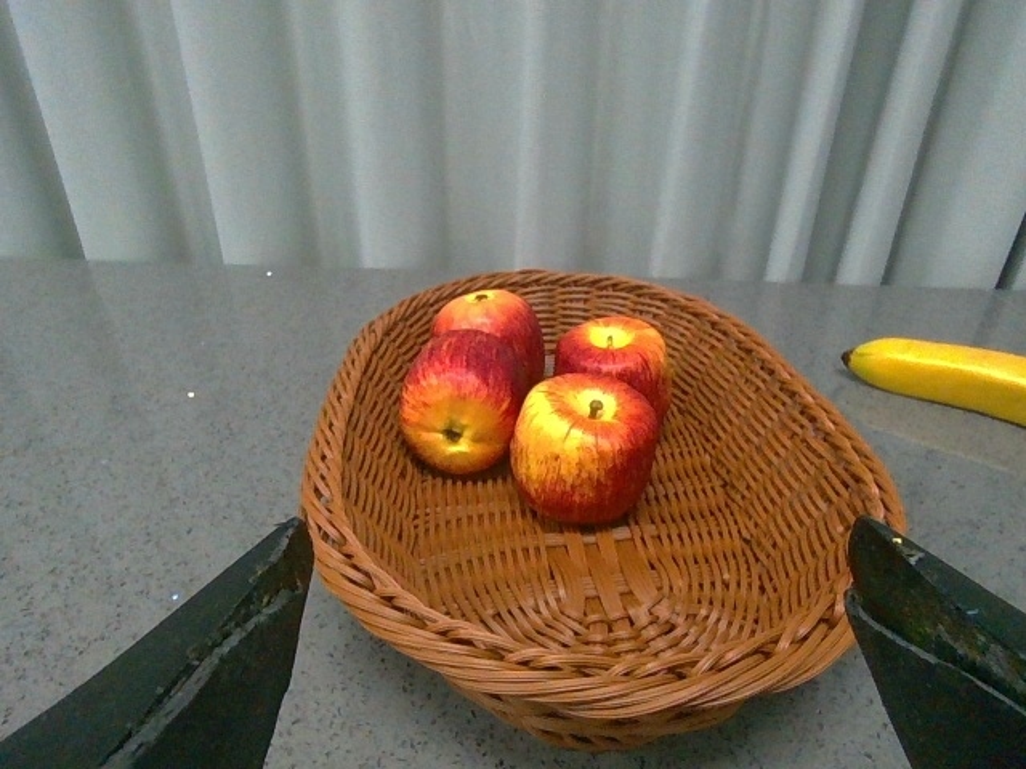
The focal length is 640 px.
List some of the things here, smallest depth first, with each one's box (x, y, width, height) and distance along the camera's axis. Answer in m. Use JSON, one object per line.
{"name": "red apple", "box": [510, 373, 149, 151], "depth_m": 0.277}
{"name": "brown wicker basket", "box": [301, 271, 605, 479], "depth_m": 0.279}
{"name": "red apple", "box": [399, 330, 130, 144], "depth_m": 0.311}
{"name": "red apple", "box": [553, 316, 119, 105], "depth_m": 0.344}
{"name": "red apple", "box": [433, 288, 112, 96], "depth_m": 0.373}
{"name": "yellow banana", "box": [842, 338, 184, 88], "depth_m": 0.419}

